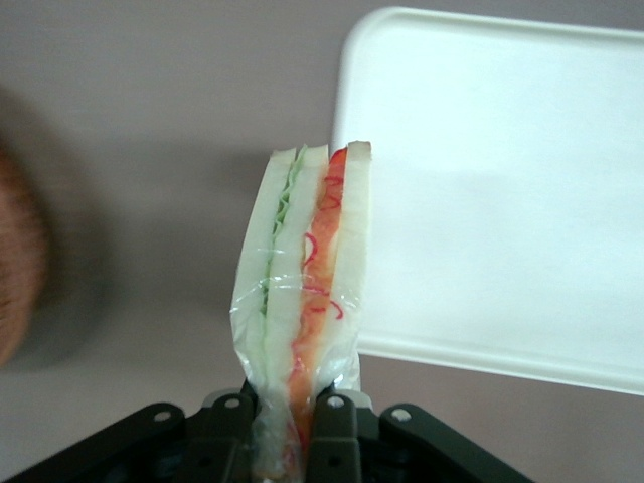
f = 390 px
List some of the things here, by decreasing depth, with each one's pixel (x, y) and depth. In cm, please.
white plastic tray: [507, 235], 30.4 cm
brown woven basket: [23, 235], 29.1 cm

